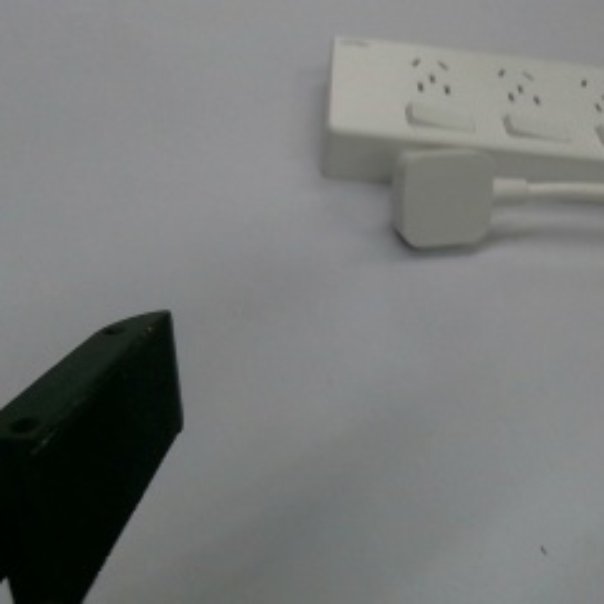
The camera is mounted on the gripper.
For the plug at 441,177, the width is 38mm.
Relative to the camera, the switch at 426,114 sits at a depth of 236mm.
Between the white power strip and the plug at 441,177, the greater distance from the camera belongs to the white power strip.
